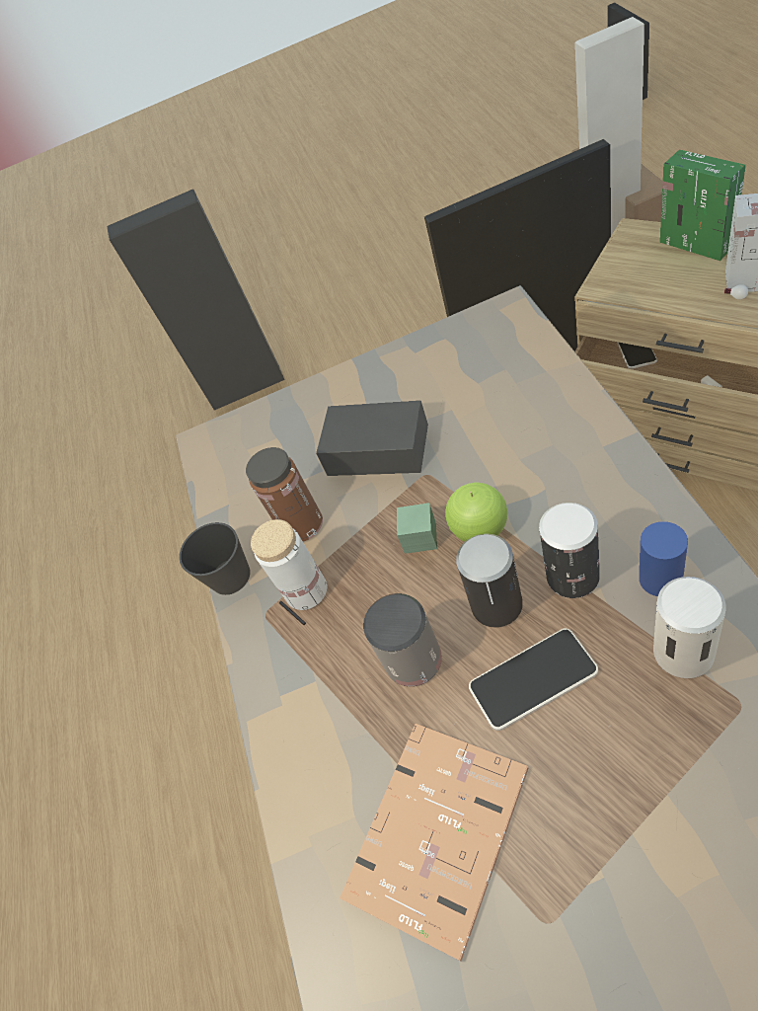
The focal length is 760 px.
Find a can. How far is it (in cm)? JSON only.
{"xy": [490, 580], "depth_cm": 85.8}
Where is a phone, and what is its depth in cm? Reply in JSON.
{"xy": [532, 678], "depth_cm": 89.3}
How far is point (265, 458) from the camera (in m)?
1.018
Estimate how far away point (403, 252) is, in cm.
303.4
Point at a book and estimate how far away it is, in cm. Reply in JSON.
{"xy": [436, 839], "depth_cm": 81.4}
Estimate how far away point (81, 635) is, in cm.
230.4
